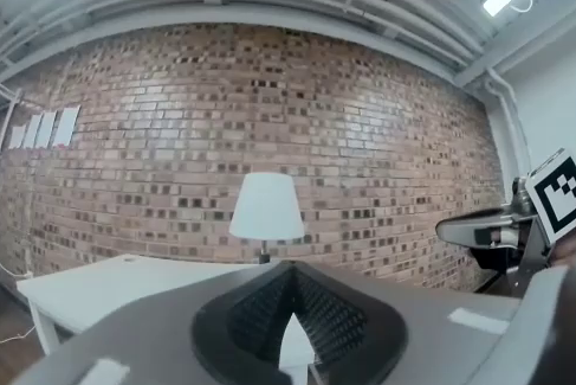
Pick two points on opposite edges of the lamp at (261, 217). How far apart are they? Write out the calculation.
Actual span ≈ 18.0 cm
Edge pixels: (233, 217), (301, 217)
Span in pixels = 301 - 233 = 68 px
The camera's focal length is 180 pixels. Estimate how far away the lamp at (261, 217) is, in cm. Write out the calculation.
Distance from the camera = focal length * actual span / span in pixels = 180 * 18.0 / 68 = 47.6 cm
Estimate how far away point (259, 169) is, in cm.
92.7
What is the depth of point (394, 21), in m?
1.24
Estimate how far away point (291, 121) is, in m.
1.02
